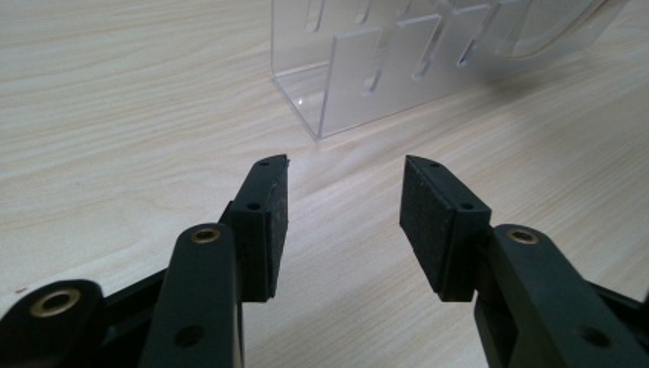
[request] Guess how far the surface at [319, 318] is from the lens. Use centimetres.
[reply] 14 cm.
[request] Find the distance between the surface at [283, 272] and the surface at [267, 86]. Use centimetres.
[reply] 13 cm.
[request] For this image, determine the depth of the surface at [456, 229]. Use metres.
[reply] 0.08 m.
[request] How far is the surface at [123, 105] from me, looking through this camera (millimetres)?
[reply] 196 mm.
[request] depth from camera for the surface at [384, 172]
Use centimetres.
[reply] 19 cm.
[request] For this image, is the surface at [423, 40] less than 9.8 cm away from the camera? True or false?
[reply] False.
